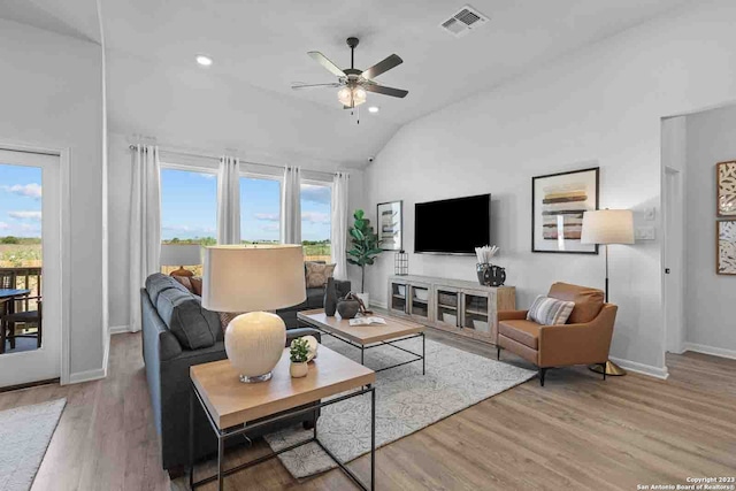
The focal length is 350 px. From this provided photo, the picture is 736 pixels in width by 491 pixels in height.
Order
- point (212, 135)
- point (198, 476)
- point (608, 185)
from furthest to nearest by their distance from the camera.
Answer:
point (212, 135)
point (608, 185)
point (198, 476)

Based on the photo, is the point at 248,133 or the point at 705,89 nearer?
the point at 705,89

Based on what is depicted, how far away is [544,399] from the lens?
112 inches

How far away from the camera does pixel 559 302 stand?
3.33 metres

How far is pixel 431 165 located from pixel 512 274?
2.19 m

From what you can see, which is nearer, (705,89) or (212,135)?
(705,89)

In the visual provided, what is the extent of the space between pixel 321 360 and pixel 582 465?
1598mm

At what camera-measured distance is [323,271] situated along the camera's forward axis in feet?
17.9

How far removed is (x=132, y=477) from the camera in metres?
1.90

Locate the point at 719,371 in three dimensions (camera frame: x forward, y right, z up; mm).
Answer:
(3410, 3375, -1215)

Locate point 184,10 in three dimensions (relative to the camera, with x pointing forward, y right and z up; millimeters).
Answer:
(3203, -1655, 2117)

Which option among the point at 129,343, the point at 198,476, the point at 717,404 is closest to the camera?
the point at 198,476

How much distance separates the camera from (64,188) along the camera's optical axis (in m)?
3.14

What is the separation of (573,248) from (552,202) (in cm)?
58

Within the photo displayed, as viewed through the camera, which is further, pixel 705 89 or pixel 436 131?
pixel 436 131

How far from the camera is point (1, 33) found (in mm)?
2902

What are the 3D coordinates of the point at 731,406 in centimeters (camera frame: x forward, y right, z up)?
(270, 277, -123)

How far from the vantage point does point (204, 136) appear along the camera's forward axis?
5.28 m

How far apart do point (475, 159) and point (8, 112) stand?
4980 mm

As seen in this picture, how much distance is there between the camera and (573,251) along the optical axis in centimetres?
395

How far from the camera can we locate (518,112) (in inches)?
177

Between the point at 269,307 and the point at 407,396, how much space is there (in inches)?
71.4

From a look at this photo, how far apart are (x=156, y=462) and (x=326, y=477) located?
0.99m
